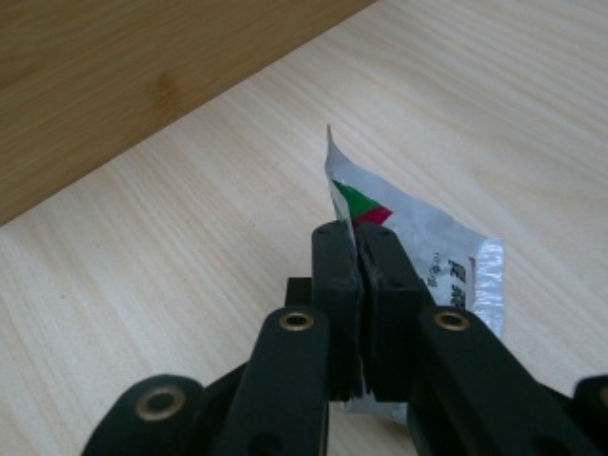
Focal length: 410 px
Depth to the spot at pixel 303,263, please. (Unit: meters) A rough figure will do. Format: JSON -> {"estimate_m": 0.15}
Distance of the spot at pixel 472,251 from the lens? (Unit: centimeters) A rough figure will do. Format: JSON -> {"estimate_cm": 13}
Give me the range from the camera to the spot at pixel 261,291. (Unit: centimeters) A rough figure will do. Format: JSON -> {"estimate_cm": 14}
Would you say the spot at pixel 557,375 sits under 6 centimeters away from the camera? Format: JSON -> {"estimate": false}
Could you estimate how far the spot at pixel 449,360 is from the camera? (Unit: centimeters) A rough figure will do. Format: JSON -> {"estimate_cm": 6}
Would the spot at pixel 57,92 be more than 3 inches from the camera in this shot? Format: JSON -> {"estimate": true}
